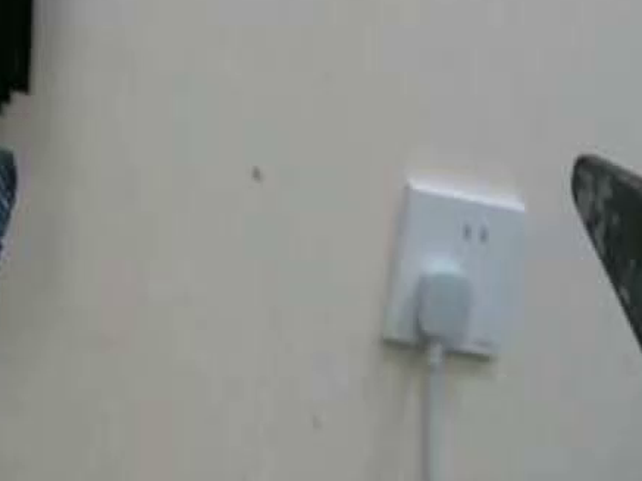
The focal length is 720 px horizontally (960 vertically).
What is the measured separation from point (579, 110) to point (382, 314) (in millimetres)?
167

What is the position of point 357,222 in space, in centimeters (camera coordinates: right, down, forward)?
(2.3, -1.0, 48.9)

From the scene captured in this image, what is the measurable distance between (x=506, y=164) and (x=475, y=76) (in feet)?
0.173

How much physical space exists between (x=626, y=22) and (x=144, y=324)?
0.352m

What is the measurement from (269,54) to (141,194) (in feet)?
0.351

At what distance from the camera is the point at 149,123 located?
17.47 inches

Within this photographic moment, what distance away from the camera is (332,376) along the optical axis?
1.707ft

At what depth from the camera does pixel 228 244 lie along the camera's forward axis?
0.477 m

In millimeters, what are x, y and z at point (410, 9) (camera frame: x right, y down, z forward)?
(56, -110, 452)

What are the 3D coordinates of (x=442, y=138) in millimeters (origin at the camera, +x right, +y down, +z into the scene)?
(79, -51, 482)

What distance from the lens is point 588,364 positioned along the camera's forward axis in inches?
21.81

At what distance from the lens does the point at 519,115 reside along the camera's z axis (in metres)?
0.486

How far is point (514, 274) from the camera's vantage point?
520 millimetres

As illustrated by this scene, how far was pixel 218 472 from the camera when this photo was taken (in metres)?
0.526

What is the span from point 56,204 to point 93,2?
0.337 feet

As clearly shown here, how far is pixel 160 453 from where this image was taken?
1.688 feet

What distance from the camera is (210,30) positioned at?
0.433 m

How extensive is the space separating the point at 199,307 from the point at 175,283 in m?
0.020
